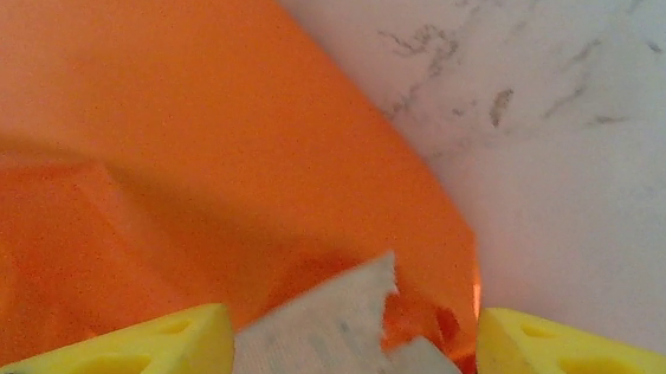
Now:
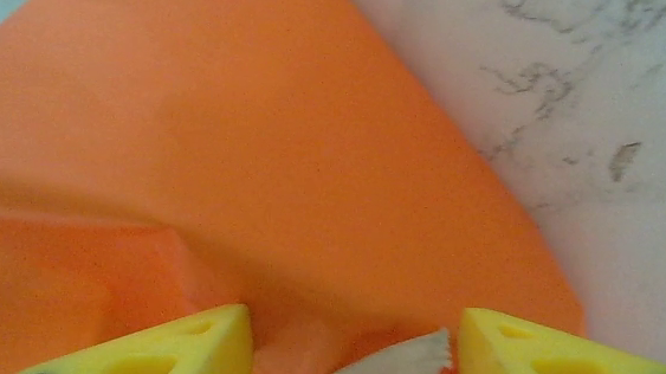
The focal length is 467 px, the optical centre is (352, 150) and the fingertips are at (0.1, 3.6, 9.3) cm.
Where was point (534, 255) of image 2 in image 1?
[434, 198]
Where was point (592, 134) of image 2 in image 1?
[475, 86]
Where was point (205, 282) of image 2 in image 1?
[136, 216]
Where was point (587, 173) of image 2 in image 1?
[472, 121]
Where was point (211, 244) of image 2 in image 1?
[140, 180]
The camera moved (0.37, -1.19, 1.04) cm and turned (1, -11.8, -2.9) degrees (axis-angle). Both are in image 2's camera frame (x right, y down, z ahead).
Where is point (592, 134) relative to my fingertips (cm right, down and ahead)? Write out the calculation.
Same point in image 1: (475, 86)
Lens distortion: small
Corrected for the turn = (475, 86) rotated by (-1, 11.8, 2.9) degrees = (588, 99)
Shift in y = 99 - 134 = -35 px
Pixels from centre = 99 - 150 = -51 px
Depth = (focal length × move down - pixels from centre × move ahead) / shift = (467 × (-1.19) - (-51) × 1.04) / (-35) = (-555.73 - (-53.04)) / (-35) = -502.69 / (-35) = 14.4 cm
Right of the camera = (x - centre x) × depth / focal length = (592 - 352) × 14.4 / 467 = 7.4 cm
Down from the camera = (y - centre y) × depth / focal length = (134 - 150) × 14.4 / 467 = -0.5 cm
Offset = (right, down, depth) - fingertips = (7.4, -0.5, 14.4) - (0.1, 3.6, 9.3) = (7.3, -4.1, 5.1) cm
Between the fingers? no
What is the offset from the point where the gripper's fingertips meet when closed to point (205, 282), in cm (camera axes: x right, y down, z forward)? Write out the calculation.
Same point in image 1: (136, 216)
Lens distortion: small
Corrected for the turn = (136, 216) rotated by (-1, 11.8, 2.9) degrees = (241, 212)
Shift in y = 212 - 282 = -70 px
Pixels from centre = 212 - 150 = 62 px
Depth = (focal length × move down - pixels from centre × move ahead) / shift = (467 × (-1.19) - 62 × 1.04) / (-70) = (-555.73 - 64.48) / (-70) = -620.21 / (-70) = 8.9 cm
Right of the camera = (x - centre x) × depth / focal length = (205 - 352) × 8.9 / 467 = -2.8 cm
Down from the camera = (y - centre y) × depth / focal length = (282 - 150) × 8.9 / 467 = 2.5 cm
Offset = (right, down, depth) - fingertips = (-2.8, 2.5, 8.9) - (0.1, 3.6, 9.3) = (-2.9, -1.1, -0.4) cm
Between the fingers? maybe
